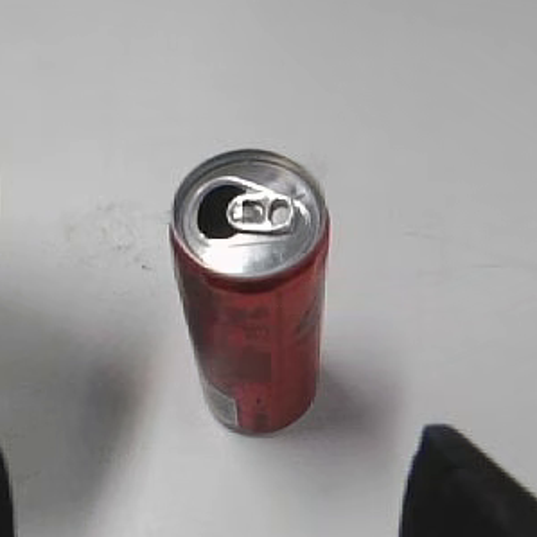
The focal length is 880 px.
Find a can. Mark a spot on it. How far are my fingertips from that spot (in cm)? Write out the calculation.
Where the fingertips would meet: at (209, 506), depth: about 12.1 cm
Can: at (252, 218), depth: about 29.3 cm
Ahead = object depth - fingertip depth = 29.3 - 12.1 = 17.2 cm
Right of the fingertips: about 1.3 cm
Down from the fingertips: about -6.0 cm
Straight-line distance = sqrt(ahead^2 + right^2 + down^2) = sqrt(17.2^2 + 1.3^2 + (-6.0)^2) = 18.3 cm
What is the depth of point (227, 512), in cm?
38.3
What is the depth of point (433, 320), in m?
0.423
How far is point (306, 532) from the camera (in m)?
0.376
